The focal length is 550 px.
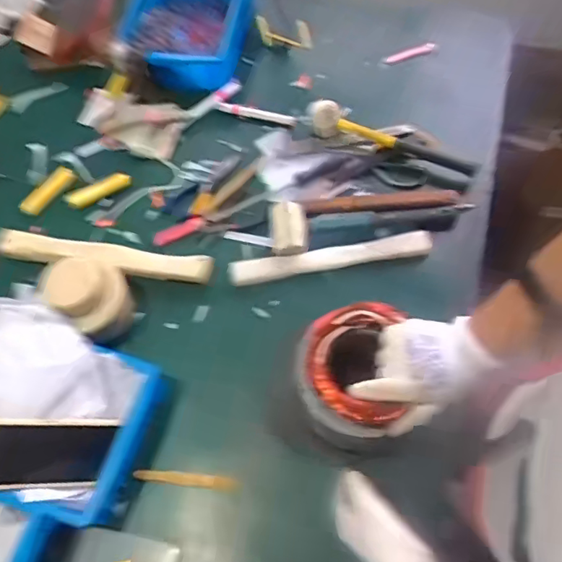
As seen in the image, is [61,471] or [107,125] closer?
[61,471]

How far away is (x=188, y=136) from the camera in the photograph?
99.7 centimetres

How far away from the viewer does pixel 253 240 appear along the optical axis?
88.1 cm

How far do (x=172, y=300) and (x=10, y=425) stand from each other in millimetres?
286

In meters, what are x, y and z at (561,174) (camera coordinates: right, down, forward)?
(0.732, -0.278, 1.431)

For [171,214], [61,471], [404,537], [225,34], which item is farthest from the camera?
[225,34]

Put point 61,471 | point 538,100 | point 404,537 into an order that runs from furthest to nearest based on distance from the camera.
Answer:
point 538,100 → point 61,471 → point 404,537

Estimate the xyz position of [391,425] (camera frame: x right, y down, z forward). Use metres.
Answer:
(0.119, 0.156, 0.589)

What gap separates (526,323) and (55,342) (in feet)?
1.804

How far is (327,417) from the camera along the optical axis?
60.9cm

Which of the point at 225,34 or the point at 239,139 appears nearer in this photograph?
the point at 239,139

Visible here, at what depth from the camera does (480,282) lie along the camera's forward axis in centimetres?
84.3

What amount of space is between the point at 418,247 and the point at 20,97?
81.3 cm

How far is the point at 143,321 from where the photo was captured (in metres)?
0.831

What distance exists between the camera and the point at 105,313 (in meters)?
0.741

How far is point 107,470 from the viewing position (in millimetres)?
682

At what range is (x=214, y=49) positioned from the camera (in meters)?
1.124

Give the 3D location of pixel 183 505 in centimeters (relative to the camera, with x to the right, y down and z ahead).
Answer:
(-13.5, 31.0, 75.9)

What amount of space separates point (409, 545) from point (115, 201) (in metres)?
0.686

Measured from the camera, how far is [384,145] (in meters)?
0.934

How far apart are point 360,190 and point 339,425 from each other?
0.440m

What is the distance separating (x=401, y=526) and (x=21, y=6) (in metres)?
1.222
